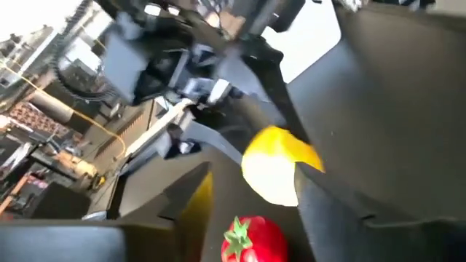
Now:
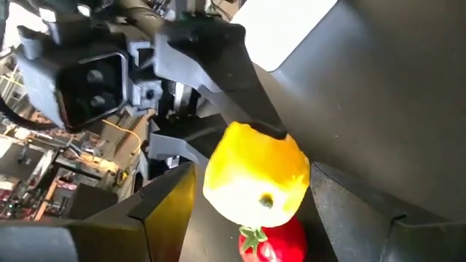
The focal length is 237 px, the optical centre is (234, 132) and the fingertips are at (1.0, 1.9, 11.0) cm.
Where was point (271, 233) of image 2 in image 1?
[257, 240]
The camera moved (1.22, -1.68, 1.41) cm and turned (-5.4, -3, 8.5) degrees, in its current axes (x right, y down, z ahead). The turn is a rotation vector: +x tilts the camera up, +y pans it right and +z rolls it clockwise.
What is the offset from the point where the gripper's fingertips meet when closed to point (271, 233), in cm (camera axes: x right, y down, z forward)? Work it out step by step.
Same point in image 1: (257, 240)
Lens distortion: small
With the camera's turn undone = (257, 240) rotated by (5.4, 3, -8.5) degrees = (282, 210)
Disparity in y = 210 - 233 = -23 px
Pixels from centre = 210 - 132 = 78 px
Depth = (focal length * move down - pixels from centre * move ahead) / disparity = (237 * (-1.68) - 78 * 1.41) / (-23) = (-398.16 - 109.98) / (-23) = -508.14 / (-23) = 22.1 cm
Right of the camera = (x - centre x) * depth / focal length = (271 - 234) * 22.1 / 237 = 3.5 cm
Down from the camera = (y - centre y) * depth / focal length = (233 - 132) * 22.1 / 237 = 9.4 cm
From the fingertips = (right, down, depth) - fingertips = (3.5, 9.4, 22.1) - (1.0, 1.9, 11.0) = (2.5, 7.5, 11.1) cm
Would closing now pinch that exact spot? no
